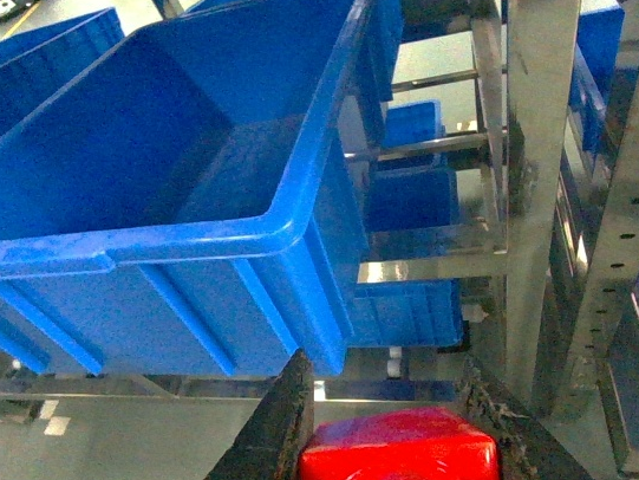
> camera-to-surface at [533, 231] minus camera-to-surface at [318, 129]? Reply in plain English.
The surface at [533, 231] sits deeper in the scene than the surface at [318, 129], by 13 cm.
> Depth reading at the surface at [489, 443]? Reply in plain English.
From the viewpoint of this photo, the surface at [489, 443] is 7 cm away.
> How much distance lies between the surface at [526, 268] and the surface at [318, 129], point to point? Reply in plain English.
The distance from the surface at [526, 268] to the surface at [318, 129] is 30 cm.
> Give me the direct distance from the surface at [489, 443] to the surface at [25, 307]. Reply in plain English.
From the surface at [489, 443] to the surface at [25, 307] it is 40 cm.
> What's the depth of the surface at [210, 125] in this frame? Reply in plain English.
Seen from the camera, the surface at [210, 125] lies at a depth of 76 cm.
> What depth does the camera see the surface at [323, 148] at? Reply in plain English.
Seen from the camera, the surface at [323, 148] lies at a depth of 32 cm.
